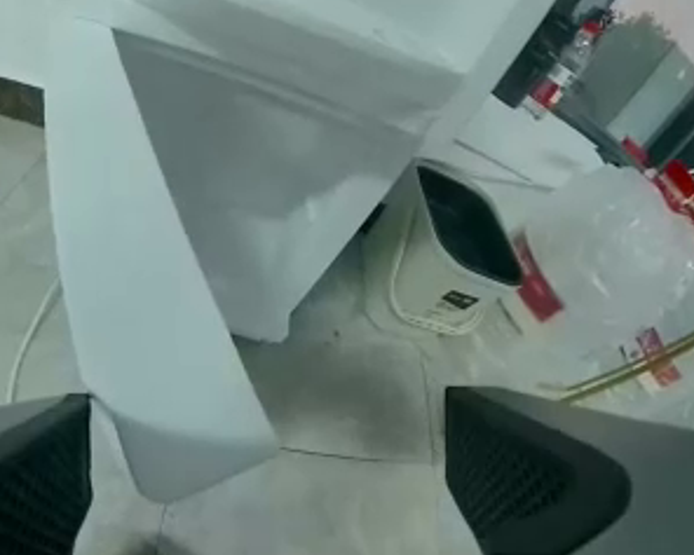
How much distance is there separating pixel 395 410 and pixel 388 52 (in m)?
0.546

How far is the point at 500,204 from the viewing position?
0.732 meters

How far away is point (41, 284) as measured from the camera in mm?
389

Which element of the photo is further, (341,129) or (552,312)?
(552,312)

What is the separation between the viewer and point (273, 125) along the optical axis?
0.932 ft

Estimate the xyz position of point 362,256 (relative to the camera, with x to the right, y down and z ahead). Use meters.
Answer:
(0.033, -0.045, 0.767)

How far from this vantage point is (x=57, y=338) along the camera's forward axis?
0.374 meters

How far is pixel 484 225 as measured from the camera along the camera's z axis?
2.294ft

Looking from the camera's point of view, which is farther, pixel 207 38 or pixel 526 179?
pixel 526 179

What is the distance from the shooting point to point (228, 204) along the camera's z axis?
0.404 metres

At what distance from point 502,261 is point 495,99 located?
30.8 cm

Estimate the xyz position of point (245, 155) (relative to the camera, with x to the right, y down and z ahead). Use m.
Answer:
(-0.099, -0.121, 0.326)

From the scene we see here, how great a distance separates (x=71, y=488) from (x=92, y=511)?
39.7 centimetres

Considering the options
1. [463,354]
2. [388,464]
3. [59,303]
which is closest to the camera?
[59,303]

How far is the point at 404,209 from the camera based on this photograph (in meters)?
0.627

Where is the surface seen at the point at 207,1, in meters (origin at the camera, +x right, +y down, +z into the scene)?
(-0.069, -0.150, 0.145)

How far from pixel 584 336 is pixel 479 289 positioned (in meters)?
0.217

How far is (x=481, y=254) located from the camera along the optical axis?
68.5cm

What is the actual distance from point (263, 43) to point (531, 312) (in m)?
0.602

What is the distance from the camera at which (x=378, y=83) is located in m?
0.205

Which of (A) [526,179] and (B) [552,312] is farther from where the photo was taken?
(A) [526,179]

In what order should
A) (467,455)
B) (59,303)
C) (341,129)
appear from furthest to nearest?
1. (59,303)
2. (341,129)
3. (467,455)

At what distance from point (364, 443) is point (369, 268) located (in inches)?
12.75
